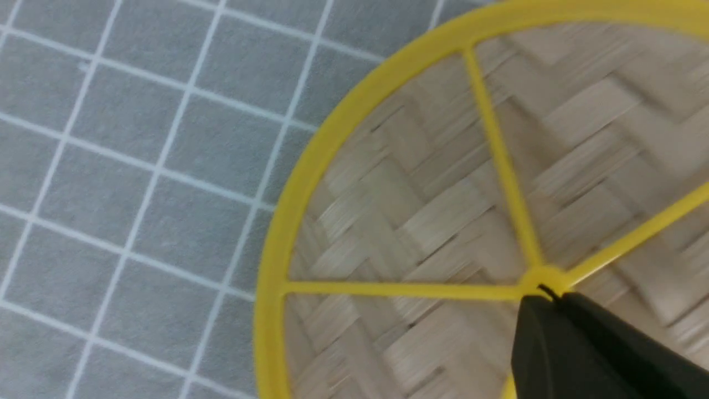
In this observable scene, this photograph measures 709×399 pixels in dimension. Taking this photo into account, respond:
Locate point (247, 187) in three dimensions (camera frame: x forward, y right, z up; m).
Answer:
(0.238, -0.052, 0.009)

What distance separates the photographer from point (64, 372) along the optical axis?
23.3 cm

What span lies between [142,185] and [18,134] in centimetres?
6.9

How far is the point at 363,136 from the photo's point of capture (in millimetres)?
213

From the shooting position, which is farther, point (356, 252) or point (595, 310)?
point (356, 252)

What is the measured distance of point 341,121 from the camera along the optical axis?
0.704ft

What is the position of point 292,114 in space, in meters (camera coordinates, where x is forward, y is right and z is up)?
(0.240, -0.031, 0.044)

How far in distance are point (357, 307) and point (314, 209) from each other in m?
0.045

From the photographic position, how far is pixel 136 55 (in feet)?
0.813

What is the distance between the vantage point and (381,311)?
0.197 m

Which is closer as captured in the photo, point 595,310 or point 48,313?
point 595,310

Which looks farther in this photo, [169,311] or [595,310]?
[169,311]

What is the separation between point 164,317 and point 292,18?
155mm

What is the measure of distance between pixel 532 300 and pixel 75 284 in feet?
0.704

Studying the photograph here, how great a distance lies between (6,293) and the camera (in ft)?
0.785

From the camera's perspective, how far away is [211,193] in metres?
0.239

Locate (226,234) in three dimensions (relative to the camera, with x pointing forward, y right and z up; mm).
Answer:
(237, -62, -13)

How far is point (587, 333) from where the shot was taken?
98 millimetres

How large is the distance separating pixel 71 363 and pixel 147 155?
0.103 m

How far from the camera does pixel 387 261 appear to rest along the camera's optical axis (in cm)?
20.0

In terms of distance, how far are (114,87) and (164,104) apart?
0.026 meters
